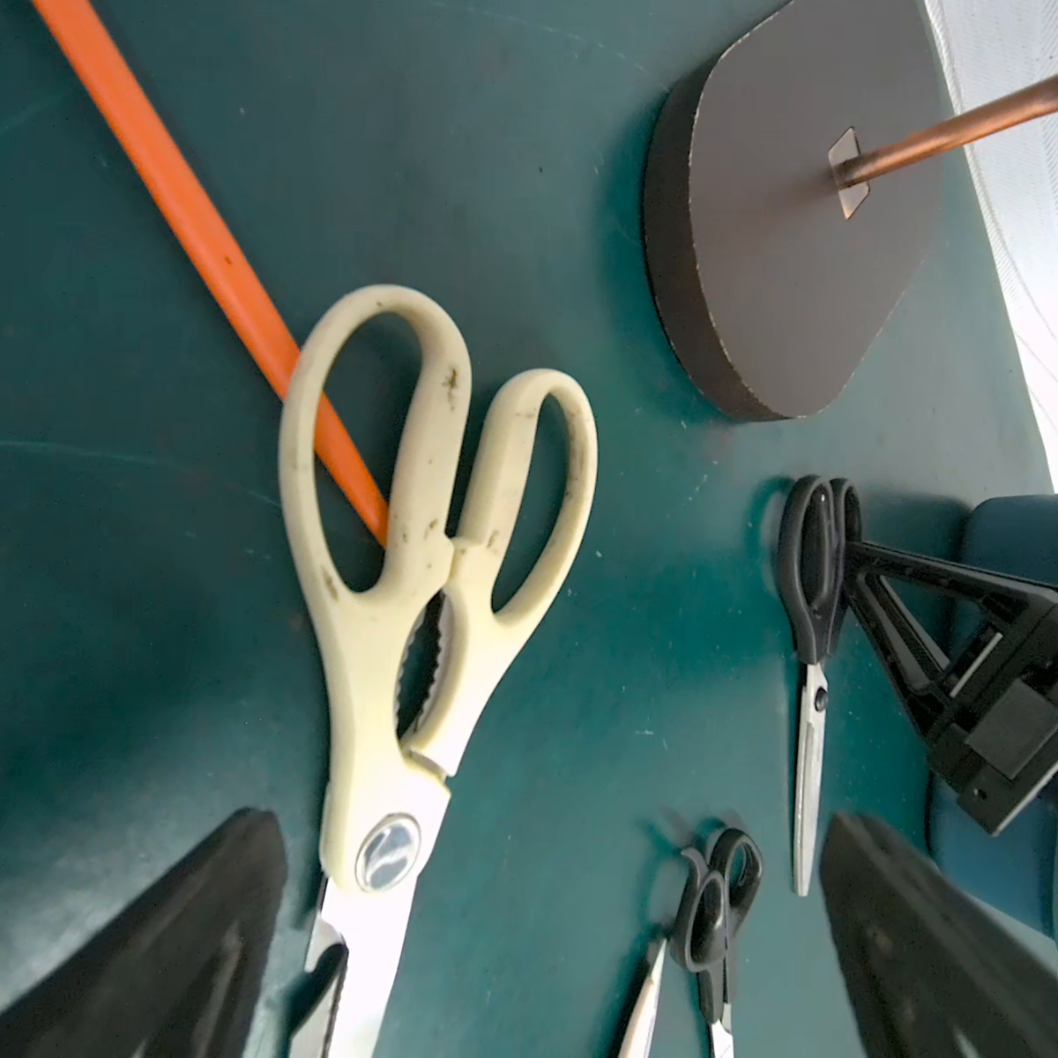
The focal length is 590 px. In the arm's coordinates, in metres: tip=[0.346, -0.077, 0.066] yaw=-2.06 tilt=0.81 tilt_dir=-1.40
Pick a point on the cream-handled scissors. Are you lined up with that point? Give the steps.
Cream-handled scissors: pixel (383, 806)
Spot straight below the gripper: (422, 756)
Gap right in the picture ≈ -0.009 m
Gap up in the picture ≈ -0.006 m
Picture right, in the arm's axes = (cos(yaw), sin(yaw)) = (cos(-2.06), sin(-2.06)) = (-0.470, -0.883)
Picture up, in the arm's axes = (-sin(yaw), cos(yaw)) = (0.883, -0.470)
Move = gap right × picture right + gap up × picture up = -0.009 × (-0.470, -0.883) + (-0.006) × (0.883, -0.470) = (-0.001, 0.011) m
Goal = tip + move = (0.346, -0.077) + (-0.001, 0.011) = (0.345, -0.066) m
Length of the move = √((-0.001)² + 0.011²) = 0.011 m
Lined up (within 0.02 m)? 0.011 < 0.02, so yes
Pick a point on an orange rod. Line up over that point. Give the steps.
Orange rod: pixel (108, 78)
Spot straight below the gripper: (422, 756)
Gap right in the picture ≈ -0.054 m
Gap up in the picture ≈ 0.118 m
Picture right, in the arm's axes = (cos(yaw), sin(yaw)) = (cos(-2.06), sin(-2.06)) = (-0.470, -0.883)
Picture up, in the arm's axes = (-sin(yaw), cos(yaw)) = (0.883, -0.470)
Move = gap right × picture right + gap up × picture up = -0.054 × (-0.470, -0.883) + 0.118 × (0.883, -0.470) = (0.130, -0.008) m
Goal = tip + move = (0.346, -0.077) + (0.130, -0.008) = (0.476, -0.085) m
Length of the move = √(0.130² + (-0.008)²) = 0.130 m
Already lined up (within 0.02 m)? 0.130 ≥ 0.02, so no
